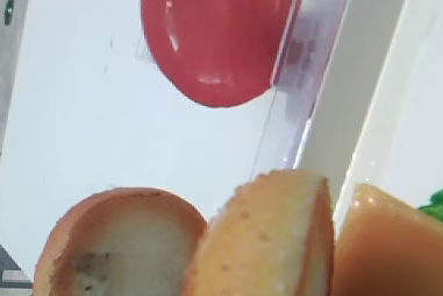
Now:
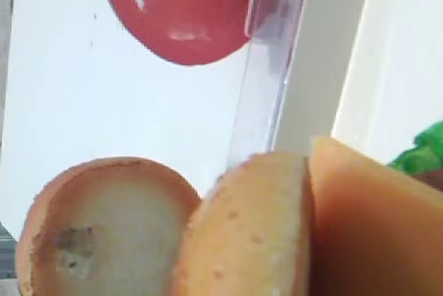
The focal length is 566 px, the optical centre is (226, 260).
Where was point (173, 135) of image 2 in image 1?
[184, 166]
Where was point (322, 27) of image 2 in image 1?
[343, 84]
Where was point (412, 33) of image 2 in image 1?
[426, 97]
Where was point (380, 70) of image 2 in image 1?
[395, 127]
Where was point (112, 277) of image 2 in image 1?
out of view
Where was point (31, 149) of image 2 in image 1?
[33, 165]
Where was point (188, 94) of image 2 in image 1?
[202, 129]
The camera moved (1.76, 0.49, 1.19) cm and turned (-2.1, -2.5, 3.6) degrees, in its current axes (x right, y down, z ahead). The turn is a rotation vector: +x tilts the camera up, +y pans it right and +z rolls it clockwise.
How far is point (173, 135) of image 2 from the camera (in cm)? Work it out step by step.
Match in image 1: (184, 166)
Lens distortion: small
Without the rotation = (184, 166) rotated by (2.1, 2.5, -3.6) degrees = (202, 147)
Disparity in x = 202 - 173 = 29 px
Pixels from centre = 202 - 226 = -24 px
Depth = (focal length * move right - pixels from centre * move ahead) / disparity = (566 * 1.76 - (-24) * 1.19) / 29 = (996.16 - (-28.56)) / 29 = 1024.72 / 29 = 35.3 cm
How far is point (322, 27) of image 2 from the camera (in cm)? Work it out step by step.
Match in image 1: (343, 84)
Lens distortion: small
Without the rotation = (343, 84) rotated by (2.1, 2.5, -3.6) degrees = (358, 51)
Disparity in x = 358 - 322 = 36 px
Pixels from centre = 358 - 226 = 132 px
Depth = (focal length * move right - pixels from centre * move ahead) / disparity = (566 * 1.76 - 132 * 1.19) / 36 = (996.16 - 157.08) / 36 = 839.08 / 36 = 23.3 cm
